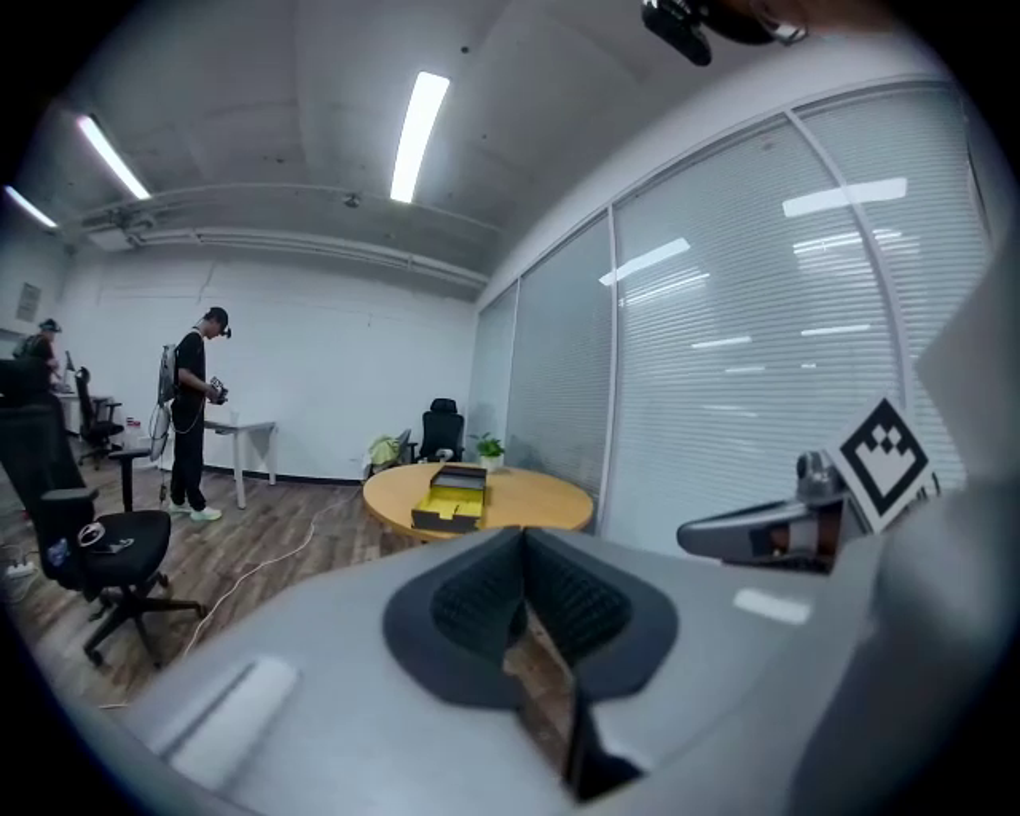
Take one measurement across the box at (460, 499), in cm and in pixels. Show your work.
Real span ≈ 21.6 cm
Edges: (426, 495), (485, 502)
Span in pixels = √((485 - 426)² + (502 - 495)²) = 59 px
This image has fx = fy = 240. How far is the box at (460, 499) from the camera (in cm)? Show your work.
Depth = focal length × real span / span in pixels = 240 × 21.6 / 59 = 87.9 cm
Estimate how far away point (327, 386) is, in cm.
243.3
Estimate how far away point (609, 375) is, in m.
1.150
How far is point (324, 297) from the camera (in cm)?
235.3
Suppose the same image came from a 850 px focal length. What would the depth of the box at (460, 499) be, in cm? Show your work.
Depth = focal length × real span / span in pixels = 850 × 21.6 / 59 = 311.2 cm
